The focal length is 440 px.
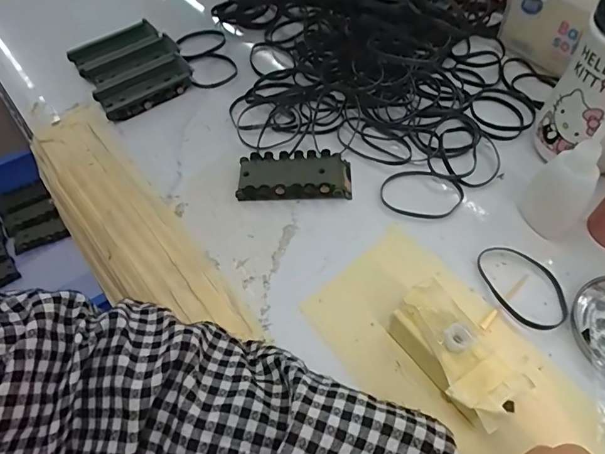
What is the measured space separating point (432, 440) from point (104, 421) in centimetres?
16.0

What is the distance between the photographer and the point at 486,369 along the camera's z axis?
0.836ft

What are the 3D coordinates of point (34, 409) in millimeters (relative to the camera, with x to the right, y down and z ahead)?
(-127, 86, 207)

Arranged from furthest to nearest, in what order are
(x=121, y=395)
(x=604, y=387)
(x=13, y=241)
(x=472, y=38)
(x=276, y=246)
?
1. (x=13, y=241)
2. (x=472, y=38)
3. (x=276, y=246)
4. (x=604, y=387)
5. (x=121, y=395)

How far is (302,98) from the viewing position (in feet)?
1.420

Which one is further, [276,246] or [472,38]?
[472,38]

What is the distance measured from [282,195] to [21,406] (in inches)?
9.12

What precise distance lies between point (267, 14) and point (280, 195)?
27.9cm

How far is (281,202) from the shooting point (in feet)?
1.227

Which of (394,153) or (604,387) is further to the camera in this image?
(394,153)

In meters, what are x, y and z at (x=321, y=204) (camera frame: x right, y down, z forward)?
(0.016, -0.019, 0.368)

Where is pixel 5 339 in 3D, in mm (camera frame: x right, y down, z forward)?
(-143, 54, 210)

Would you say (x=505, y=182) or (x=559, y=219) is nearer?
(x=559, y=219)

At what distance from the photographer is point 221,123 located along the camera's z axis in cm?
43.2

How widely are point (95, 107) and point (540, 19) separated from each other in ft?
1.482

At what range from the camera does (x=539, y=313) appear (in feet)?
0.997

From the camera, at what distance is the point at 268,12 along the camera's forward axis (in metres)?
0.528

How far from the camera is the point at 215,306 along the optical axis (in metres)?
0.321

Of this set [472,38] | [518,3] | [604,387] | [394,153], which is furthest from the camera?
[472,38]

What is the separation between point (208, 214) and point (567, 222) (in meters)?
0.280

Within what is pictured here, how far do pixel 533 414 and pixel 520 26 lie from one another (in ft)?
1.238

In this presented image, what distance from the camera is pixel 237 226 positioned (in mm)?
360

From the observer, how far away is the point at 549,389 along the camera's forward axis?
0.907 ft
